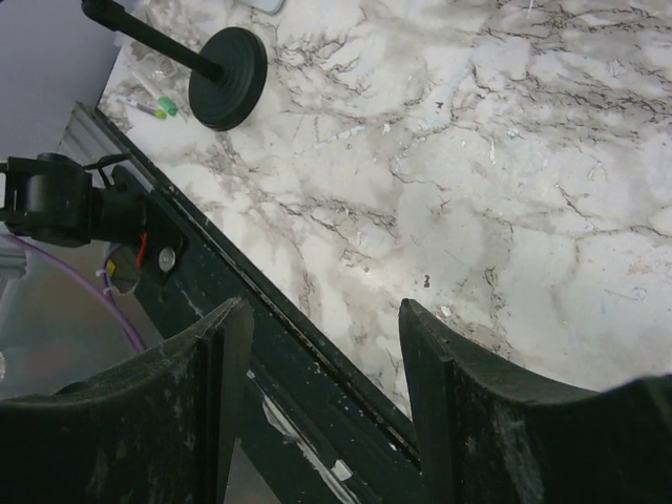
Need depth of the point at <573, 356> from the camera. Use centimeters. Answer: The camera is 25.5cm from the point at <573, 356>.
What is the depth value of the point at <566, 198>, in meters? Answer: 0.265m.
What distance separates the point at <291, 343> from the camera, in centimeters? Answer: Roughly 38.0cm from the viewpoint.
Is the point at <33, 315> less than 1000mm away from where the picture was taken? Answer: Yes.
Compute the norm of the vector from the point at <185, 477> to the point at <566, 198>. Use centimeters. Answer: That's roughly 26.7cm.
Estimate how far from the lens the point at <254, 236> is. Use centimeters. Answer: The depth is 41.6cm.
